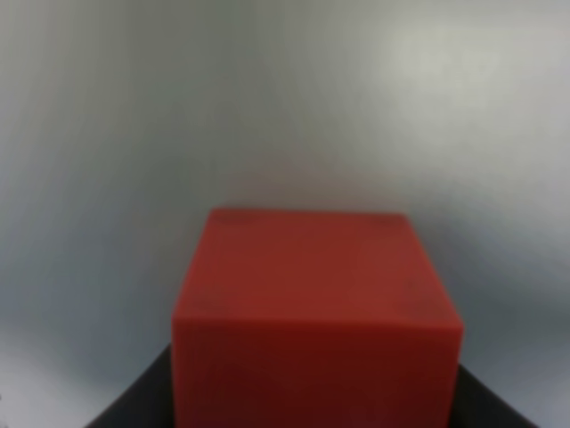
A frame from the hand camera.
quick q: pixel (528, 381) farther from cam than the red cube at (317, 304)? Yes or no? yes
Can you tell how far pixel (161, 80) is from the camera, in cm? I'd say 10.1 cm.
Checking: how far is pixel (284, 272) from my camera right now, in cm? Estimated at 9.3 cm.
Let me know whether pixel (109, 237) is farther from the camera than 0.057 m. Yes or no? yes
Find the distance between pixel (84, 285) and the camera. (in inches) Around 4.8 in.
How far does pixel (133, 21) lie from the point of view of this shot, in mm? Pixel (133, 21) sits about 97 mm away.
